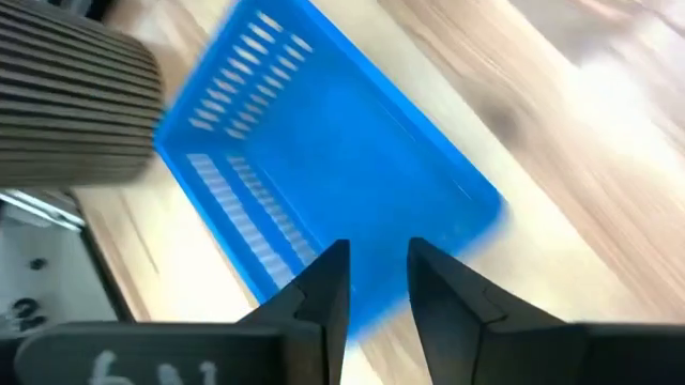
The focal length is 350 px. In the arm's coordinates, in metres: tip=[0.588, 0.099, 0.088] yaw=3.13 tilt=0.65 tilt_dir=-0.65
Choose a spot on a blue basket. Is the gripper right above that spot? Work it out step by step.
Blue basket: pixel (310, 160)
Where the gripper would land: (443, 232)
Offset right in the image ≈ -0.077 m
Offset up in the image ≈ 0.040 m
Image right, in the arm's axes = (cos(yaw), sin(yaw)) = (cos(3.13), sin(3.13)) = (-1.000, 0.012)
Image up, in the arm's axes = (-sin(yaw), cos(yaw)) = (-0.012, -1.000)
Move = offset right × image right + offset up × image up = -0.077 × (-1.000, 0.012) + 0.040 × (-0.012, -1.000) = (0.077, -0.041) m
Target = tip + move = (0.588, 0.099) + (0.077, -0.041) = (0.665, 0.058) m
Distance to move = √(0.077² + (-0.041)²) = 0.087 m
Lined up (within 0.02 m)? 0.087 ≥ 0.02, so no
